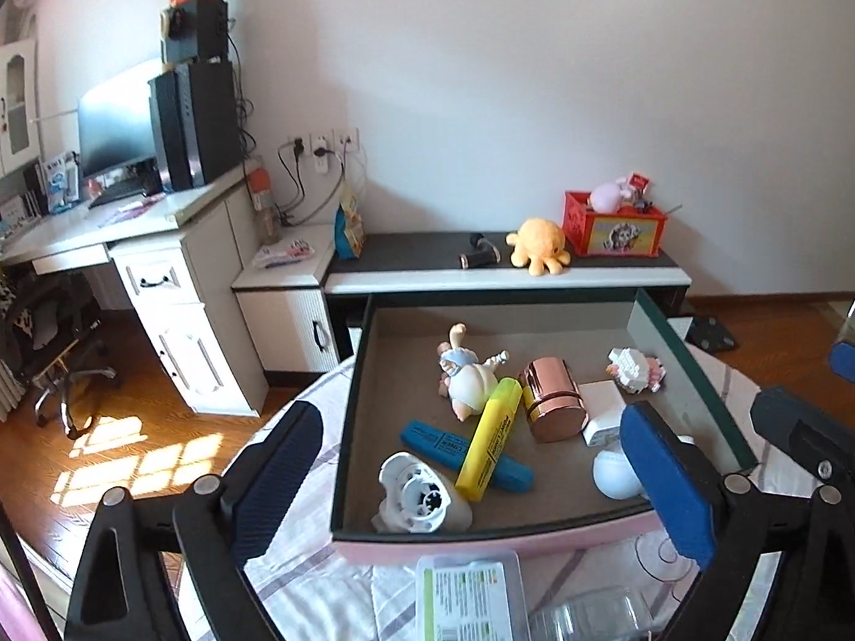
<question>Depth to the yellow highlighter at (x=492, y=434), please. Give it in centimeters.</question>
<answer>~24.5 cm.</answer>
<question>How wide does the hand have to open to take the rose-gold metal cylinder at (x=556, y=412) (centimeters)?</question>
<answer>~4.2 cm.</answer>
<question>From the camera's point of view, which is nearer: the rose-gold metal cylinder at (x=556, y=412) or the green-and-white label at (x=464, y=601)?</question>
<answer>The green-and-white label.</answer>
